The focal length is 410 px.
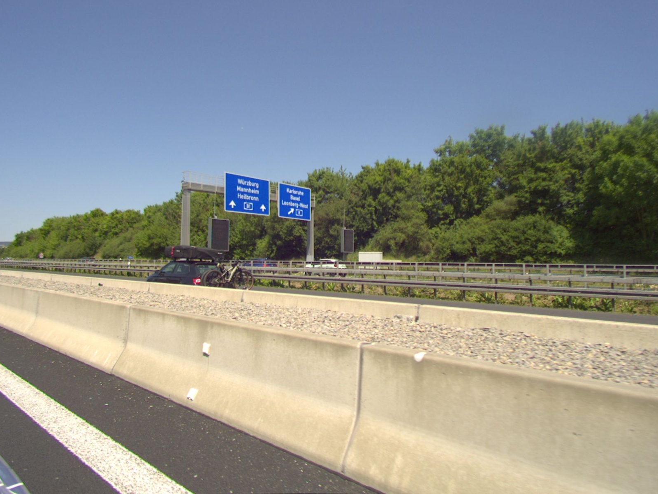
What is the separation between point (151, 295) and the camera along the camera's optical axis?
349 inches

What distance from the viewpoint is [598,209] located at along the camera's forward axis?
34.0 meters

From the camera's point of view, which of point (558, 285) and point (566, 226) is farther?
point (566, 226)

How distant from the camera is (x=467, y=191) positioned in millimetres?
39759

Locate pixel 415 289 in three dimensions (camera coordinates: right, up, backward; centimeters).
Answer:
(454, -218, -2186)

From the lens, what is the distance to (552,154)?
4087cm

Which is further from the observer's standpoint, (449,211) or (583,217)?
(449,211)

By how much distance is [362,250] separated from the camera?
159 feet

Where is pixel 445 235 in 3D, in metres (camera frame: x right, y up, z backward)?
(11.03, 1.09, -39.89)

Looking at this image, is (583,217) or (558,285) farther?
(583,217)

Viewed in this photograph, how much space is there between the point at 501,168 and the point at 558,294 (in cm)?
2997

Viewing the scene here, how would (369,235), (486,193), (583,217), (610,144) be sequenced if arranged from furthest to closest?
1. (369,235)
2. (486,193)
3. (583,217)
4. (610,144)

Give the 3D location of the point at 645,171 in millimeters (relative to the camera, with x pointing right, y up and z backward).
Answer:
(21331, 4970, -28912)

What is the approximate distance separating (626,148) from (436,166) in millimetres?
17241

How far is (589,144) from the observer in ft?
120

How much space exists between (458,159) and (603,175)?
1362 centimetres

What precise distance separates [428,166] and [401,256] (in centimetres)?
1011

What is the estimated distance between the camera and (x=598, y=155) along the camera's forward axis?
32.0 metres

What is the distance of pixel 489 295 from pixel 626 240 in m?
22.0

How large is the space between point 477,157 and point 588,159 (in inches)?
359

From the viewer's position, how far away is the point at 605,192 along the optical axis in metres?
33.5

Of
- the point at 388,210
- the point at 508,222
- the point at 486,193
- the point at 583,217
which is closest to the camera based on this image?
the point at 583,217

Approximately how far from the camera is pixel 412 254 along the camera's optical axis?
43.9 metres
